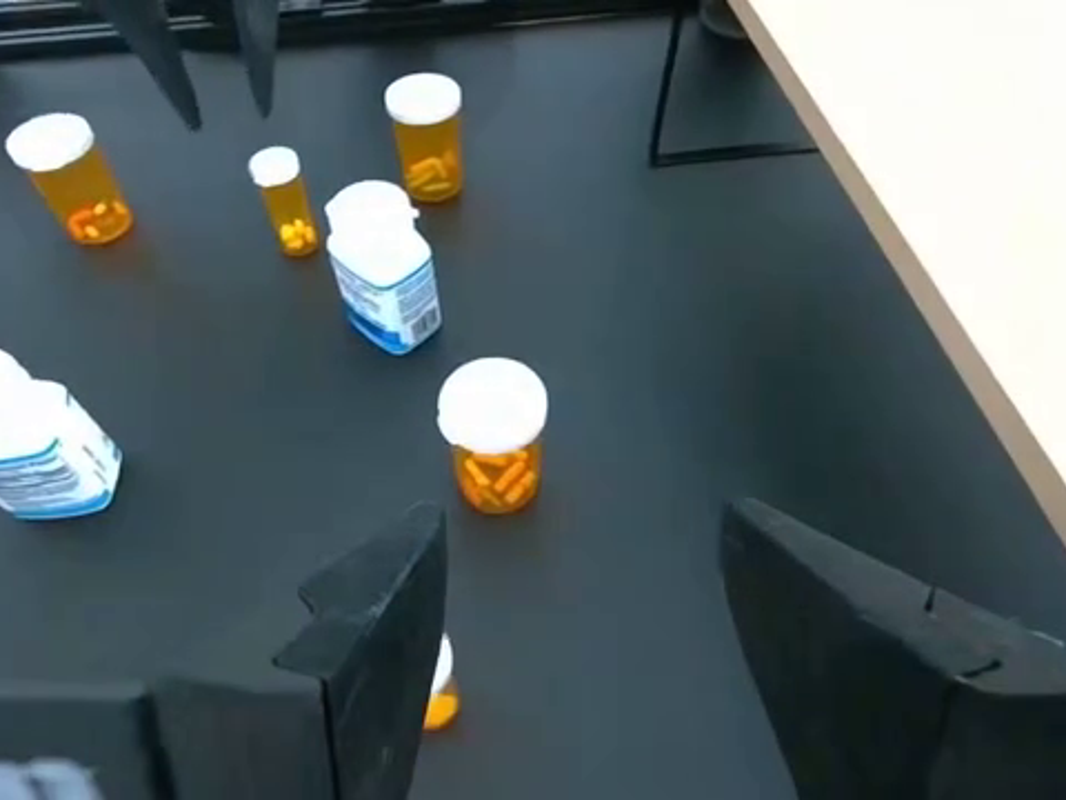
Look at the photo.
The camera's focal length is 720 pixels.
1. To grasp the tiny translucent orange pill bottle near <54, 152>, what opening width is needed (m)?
About 0.042 metres.
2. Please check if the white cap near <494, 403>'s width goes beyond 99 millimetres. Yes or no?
No.
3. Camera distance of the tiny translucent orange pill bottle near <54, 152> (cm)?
About 40.9 centimetres.
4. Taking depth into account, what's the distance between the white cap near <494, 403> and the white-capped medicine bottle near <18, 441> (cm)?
About 19.8 centimetres.
